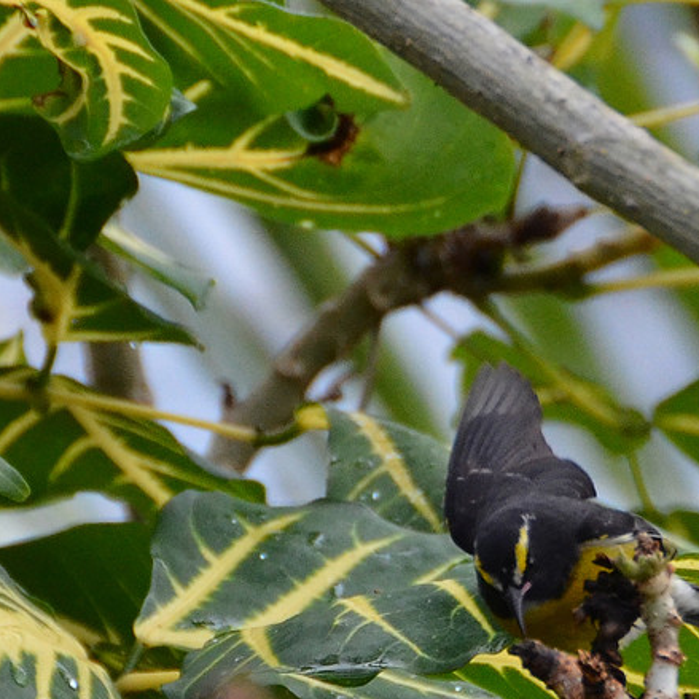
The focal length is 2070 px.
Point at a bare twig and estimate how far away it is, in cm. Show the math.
Location: (411, 287)
Edges: (210, 449), (583, 214)
Apparent span = √((583 - 210)² + (449 - 214)²) = 441 px
Physical span ≈ 15.3 cm
Distance = focal length × physical span / apparent span = 2070 × 15.3 / 441 = 71.8 cm
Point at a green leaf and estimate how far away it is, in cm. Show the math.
Location: (354, 175)
Edges: (128, 156), (513, 172)
Apparent span = √((513 - 128)² + (172 - 156)²) = 385 px
Physical span ≈ 11.6 cm
Distance = focal length × physical span / apparent span = 2070 × 11.6 / 385 = 62.4 cm
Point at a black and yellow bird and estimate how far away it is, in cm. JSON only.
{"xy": [556, 534], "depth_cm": 71.7}
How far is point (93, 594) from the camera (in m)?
0.571
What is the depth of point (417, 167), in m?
0.625
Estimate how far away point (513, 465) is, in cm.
75.7
